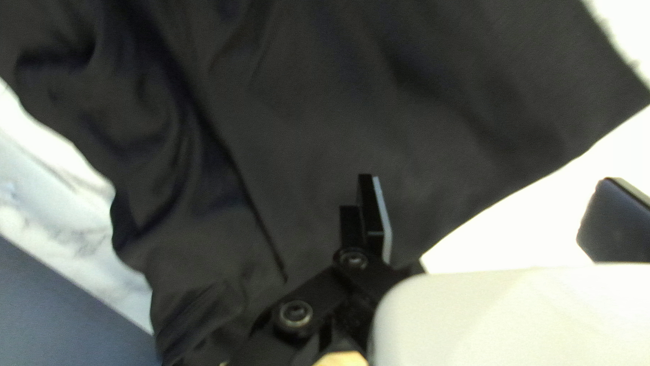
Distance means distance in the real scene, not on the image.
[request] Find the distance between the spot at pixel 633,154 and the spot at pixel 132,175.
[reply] ~260 mm
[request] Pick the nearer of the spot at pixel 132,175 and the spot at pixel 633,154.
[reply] the spot at pixel 633,154
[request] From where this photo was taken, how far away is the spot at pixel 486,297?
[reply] ~71 mm
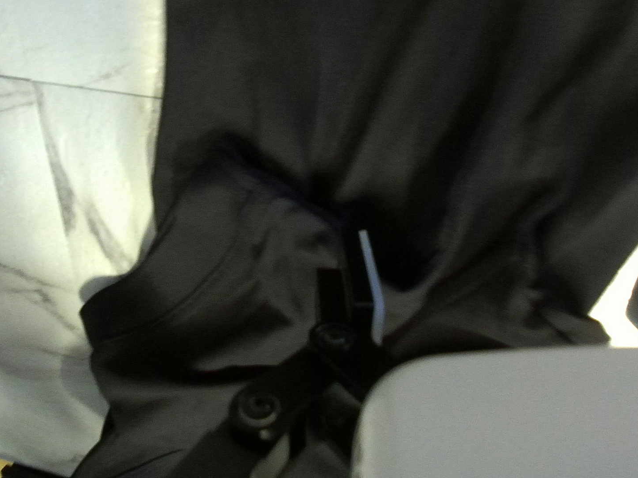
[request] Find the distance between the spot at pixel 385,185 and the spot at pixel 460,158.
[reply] ~30 mm
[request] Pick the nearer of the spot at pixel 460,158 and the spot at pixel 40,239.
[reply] the spot at pixel 460,158
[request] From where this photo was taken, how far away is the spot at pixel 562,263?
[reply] ~199 mm
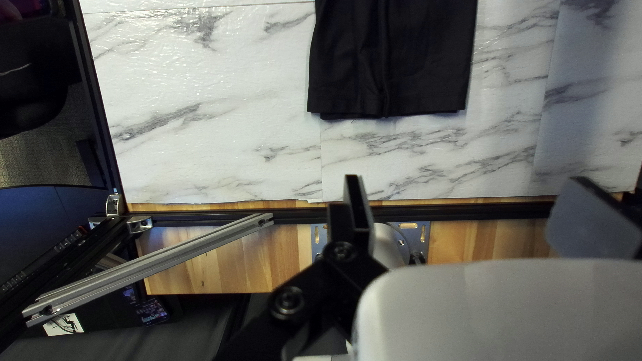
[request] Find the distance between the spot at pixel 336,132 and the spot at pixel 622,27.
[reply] ~385 mm
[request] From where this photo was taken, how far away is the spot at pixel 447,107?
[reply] ~474 mm
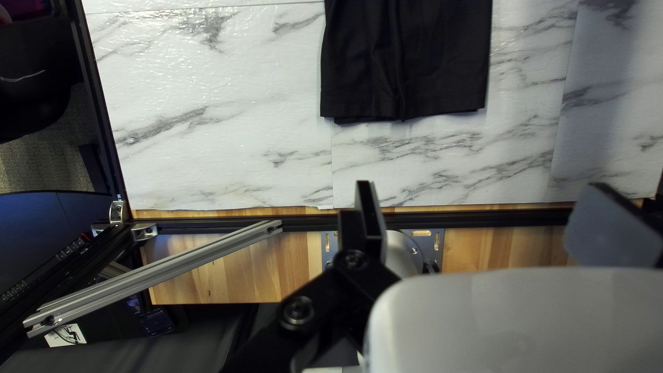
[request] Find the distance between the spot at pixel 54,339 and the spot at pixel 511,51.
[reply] ~1233 mm
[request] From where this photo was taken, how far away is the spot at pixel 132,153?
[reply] ~522 mm
